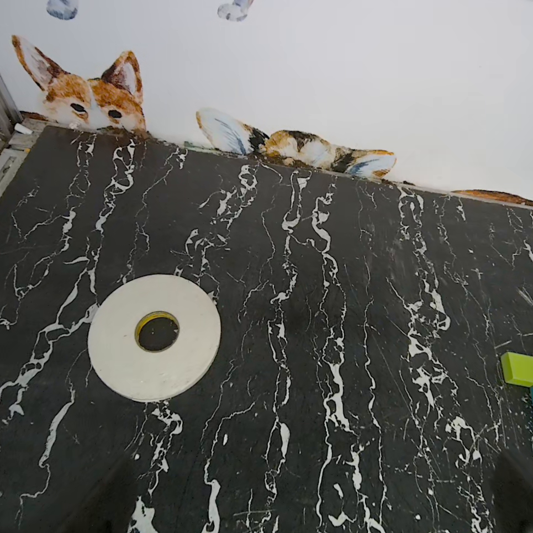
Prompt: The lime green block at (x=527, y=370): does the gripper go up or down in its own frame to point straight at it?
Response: down

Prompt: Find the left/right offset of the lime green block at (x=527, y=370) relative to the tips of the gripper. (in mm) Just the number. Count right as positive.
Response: +235

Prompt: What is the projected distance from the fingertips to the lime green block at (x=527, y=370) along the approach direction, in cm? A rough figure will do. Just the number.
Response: 25

